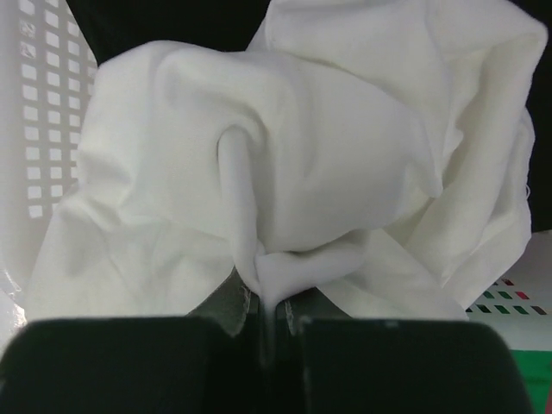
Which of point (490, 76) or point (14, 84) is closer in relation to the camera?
point (490, 76)

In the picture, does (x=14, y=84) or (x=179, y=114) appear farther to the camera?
(x=14, y=84)

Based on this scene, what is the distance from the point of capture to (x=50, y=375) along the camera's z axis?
0.03m

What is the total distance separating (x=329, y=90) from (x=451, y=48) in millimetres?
60

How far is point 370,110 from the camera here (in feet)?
0.40

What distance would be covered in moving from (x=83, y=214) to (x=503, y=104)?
19.5 cm

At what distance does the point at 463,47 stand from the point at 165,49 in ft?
0.40

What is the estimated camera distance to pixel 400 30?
12.5cm

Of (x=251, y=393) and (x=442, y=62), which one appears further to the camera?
(x=442, y=62)

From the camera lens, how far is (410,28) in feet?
0.41

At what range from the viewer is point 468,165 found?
0.15 m

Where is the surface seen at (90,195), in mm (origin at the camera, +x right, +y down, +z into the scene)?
(-88, -6, 160)

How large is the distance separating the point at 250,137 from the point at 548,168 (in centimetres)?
16.3

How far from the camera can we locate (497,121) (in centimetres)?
14.1

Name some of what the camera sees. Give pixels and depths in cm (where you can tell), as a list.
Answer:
- white t-shirt (345, 172): 12.4 cm
- white basket (43, 103): 17.8 cm
- dark cloth (165, 21)

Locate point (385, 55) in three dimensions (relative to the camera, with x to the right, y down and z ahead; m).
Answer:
(0.042, -0.057, 0.126)

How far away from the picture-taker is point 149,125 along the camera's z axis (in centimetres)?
13.7

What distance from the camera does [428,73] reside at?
12.9cm
